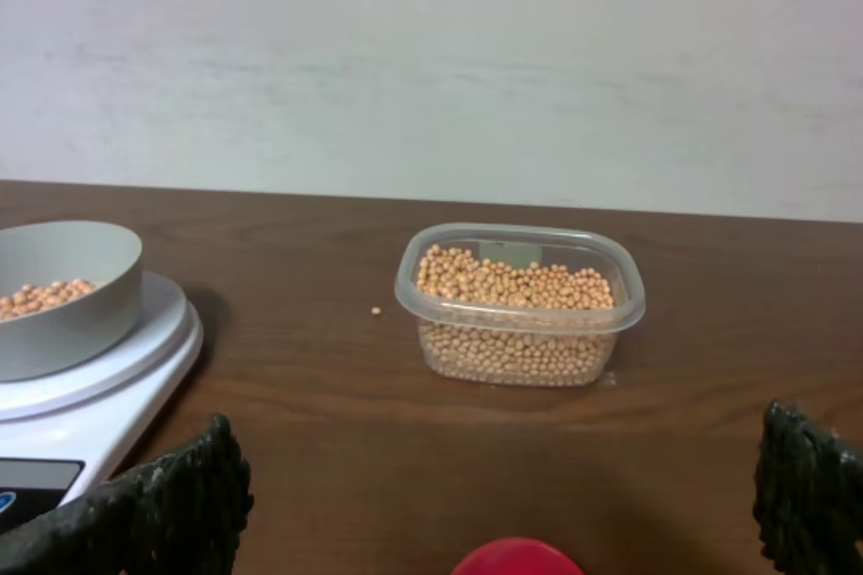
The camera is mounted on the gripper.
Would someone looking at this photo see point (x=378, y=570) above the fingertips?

no

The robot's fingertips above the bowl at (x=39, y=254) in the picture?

no

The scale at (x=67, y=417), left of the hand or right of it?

left

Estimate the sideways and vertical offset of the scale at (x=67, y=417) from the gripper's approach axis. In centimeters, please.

left 22.9, down 11.0

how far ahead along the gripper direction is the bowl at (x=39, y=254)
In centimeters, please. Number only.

23.4

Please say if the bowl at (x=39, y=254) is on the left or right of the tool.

left

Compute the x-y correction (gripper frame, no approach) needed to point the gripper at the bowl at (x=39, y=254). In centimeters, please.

left 29.2, down 4.8

